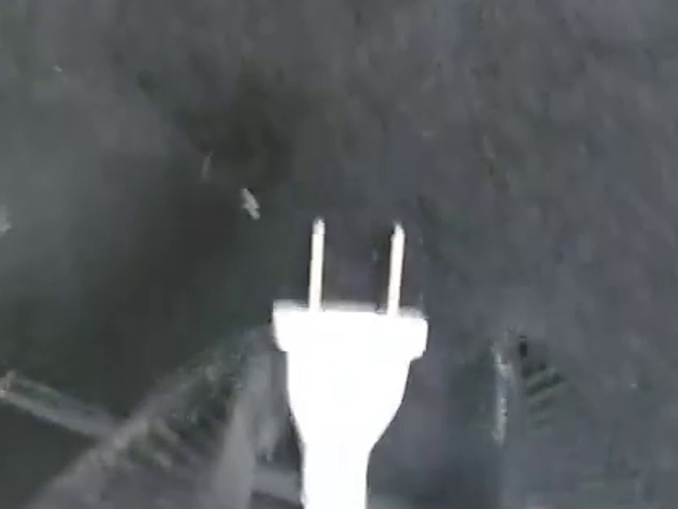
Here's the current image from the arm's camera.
In terms of distance to the camera, which is greater: point (373, 508) or point (178, 8)?
point (373, 508)

For this image, determine the depth of the carried plug at (345, 373). Report lengths in inches.
4.9 inches

So how far is the carried plug at (345, 373) from point (363, 155), in inches?
1.4 inches

